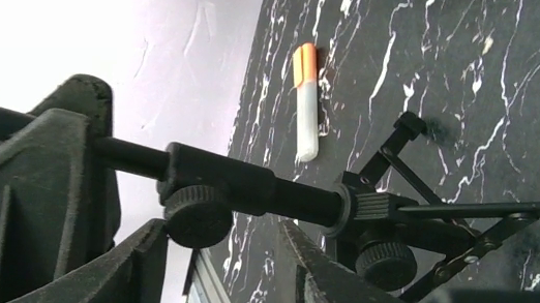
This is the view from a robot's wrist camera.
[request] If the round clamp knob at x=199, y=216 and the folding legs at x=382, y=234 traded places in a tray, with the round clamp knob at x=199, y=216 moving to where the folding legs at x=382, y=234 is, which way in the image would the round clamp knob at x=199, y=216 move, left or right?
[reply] right
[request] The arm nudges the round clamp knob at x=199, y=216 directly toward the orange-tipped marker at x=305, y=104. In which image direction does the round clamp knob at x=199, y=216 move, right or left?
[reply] right
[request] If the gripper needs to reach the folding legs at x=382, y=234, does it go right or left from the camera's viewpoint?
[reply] right
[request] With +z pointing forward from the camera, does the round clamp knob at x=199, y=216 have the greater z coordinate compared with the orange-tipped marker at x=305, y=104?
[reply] no
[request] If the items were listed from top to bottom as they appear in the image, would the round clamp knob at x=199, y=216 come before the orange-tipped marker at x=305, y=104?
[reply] no
